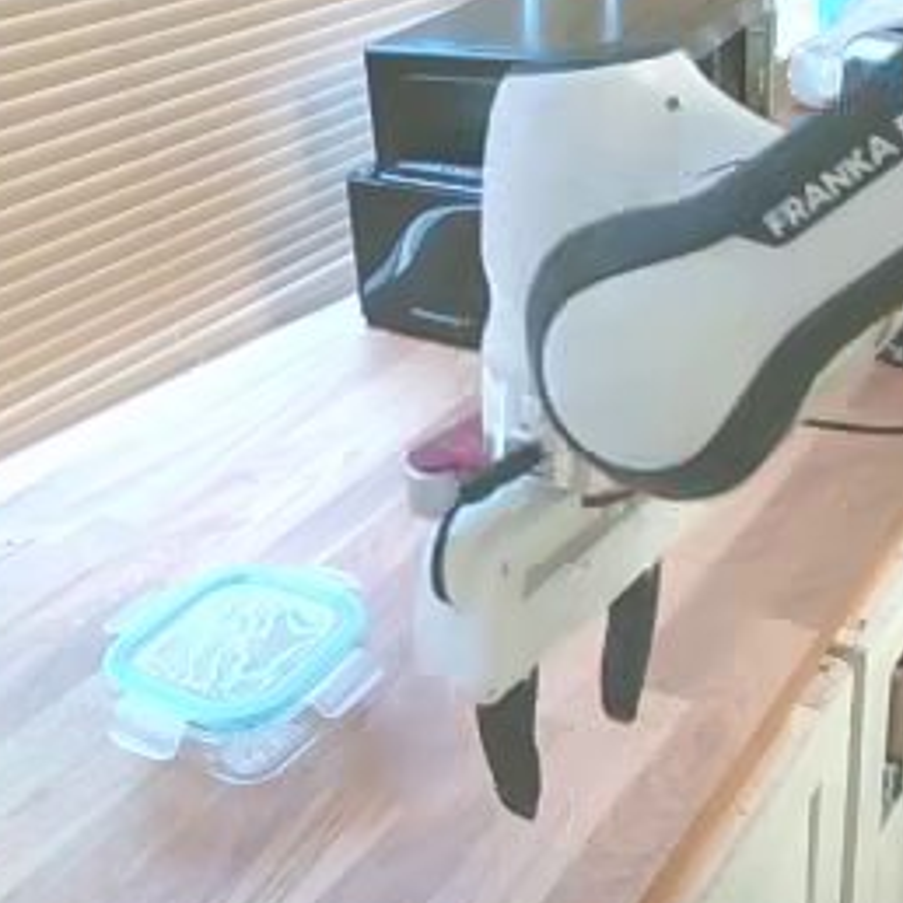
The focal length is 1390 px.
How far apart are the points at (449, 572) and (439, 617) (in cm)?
2.4
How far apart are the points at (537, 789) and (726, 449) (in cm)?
27.5
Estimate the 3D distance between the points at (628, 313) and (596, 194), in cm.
11.0
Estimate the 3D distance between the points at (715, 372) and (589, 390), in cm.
4.3
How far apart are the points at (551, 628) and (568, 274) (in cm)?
20.9
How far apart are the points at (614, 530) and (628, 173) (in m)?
0.179
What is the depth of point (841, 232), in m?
0.405
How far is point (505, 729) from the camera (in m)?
0.631
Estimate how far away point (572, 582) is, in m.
0.612
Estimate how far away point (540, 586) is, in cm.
58.9
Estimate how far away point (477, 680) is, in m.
0.567
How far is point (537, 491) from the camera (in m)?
0.584
